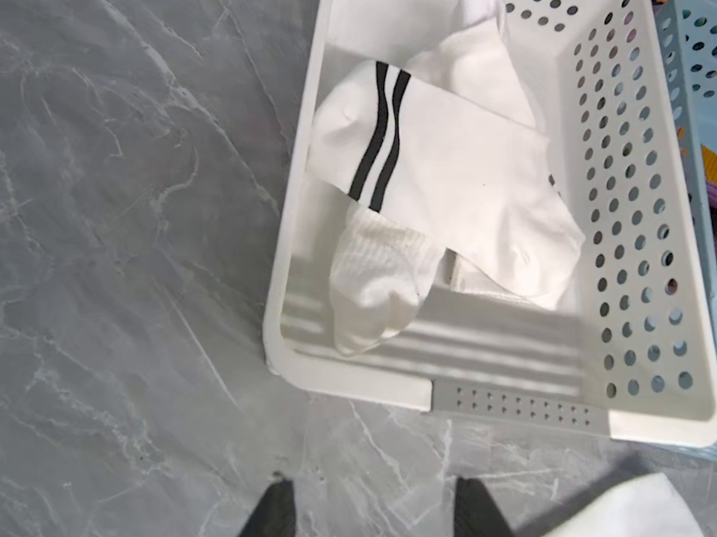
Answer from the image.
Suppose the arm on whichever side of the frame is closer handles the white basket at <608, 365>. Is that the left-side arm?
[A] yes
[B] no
[B] no
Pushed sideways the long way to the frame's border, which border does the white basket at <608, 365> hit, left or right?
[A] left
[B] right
[A] left
